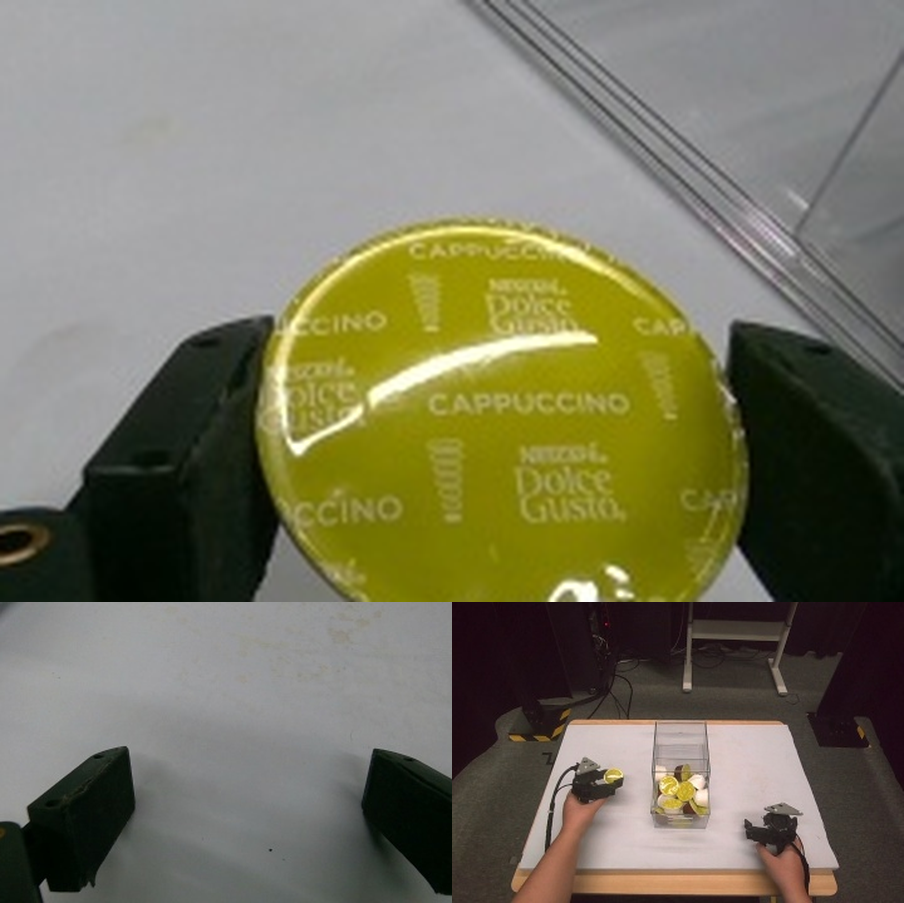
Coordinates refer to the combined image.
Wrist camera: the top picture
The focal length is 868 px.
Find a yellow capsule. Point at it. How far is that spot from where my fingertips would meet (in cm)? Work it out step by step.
Where the fingertips would meet: at (489, 391), depth ~ 11.4 cm
Yellow capsule: at (498, 436), depth ~ 9.1 cm
Ahead = object depth - fingertip depth = 9.1 - 11.4 = -2.3 cm
Right of the fingertips ~ -0.1 cm
Down from the fingertips ~ 0.3 cm
Distance = sqrt(ahead**2 + right**2 + down**2) = sqrt((-2.3)**2 + (-0.1)**2 + 0.3**2) = 2.3 cm
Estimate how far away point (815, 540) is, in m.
0.082
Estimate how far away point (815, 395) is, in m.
0.083
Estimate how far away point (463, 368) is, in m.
0.094
